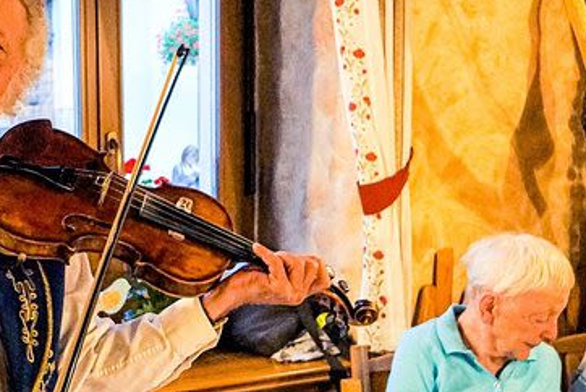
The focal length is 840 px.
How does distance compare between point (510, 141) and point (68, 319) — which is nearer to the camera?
point (68, 319)

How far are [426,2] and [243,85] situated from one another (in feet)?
2.27

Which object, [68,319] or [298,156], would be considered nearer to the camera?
[68,319]

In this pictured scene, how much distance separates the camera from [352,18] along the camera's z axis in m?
2.67

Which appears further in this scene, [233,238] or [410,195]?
[410,195]

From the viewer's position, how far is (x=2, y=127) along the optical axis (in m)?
2.56

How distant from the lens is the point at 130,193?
1289mm

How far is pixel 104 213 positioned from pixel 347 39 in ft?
4.51

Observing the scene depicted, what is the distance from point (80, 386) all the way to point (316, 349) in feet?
4.57

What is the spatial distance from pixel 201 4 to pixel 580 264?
1.80m

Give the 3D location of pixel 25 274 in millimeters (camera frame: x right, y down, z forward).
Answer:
(-441, 129, 1342)

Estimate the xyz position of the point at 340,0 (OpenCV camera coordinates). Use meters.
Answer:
(0.14, -0.61, 2.67)

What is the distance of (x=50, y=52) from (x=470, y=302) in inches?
59.2

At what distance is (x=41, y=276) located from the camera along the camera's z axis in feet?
4.48

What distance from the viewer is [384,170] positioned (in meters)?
2.70

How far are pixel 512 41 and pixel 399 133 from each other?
2.36ft

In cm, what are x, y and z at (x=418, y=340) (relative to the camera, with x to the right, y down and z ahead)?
(31, 36, 209)

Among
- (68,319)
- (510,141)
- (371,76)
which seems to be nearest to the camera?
(68,319)

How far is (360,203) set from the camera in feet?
9.11

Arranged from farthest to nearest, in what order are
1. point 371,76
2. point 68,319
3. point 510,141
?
point 510,141 > point 371,76 > point 68,319

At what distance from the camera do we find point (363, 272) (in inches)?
107

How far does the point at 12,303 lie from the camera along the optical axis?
130 centimetres

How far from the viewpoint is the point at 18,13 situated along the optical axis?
4.38ft
